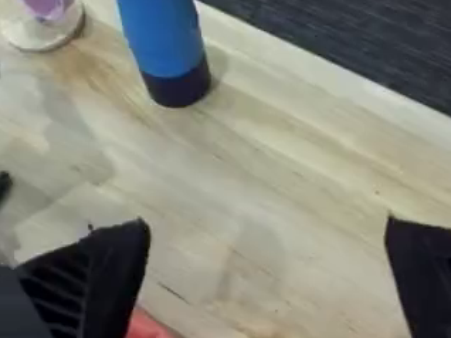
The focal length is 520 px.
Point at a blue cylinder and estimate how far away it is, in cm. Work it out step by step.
Position in the image: (159, 16)
Endpoints: (123, 31), (196, 13)
Size in pixels = √((196 − 123)² + (31 − 13)²) = 75 px
True size ≈ 7.2 cm
Distance from the camera = focal length × true size / size in pixels = 520 × 7.2 / 75 = 49.9 cm
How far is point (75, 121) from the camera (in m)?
0.58
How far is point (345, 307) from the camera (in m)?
0.49
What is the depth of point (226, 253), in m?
0.52
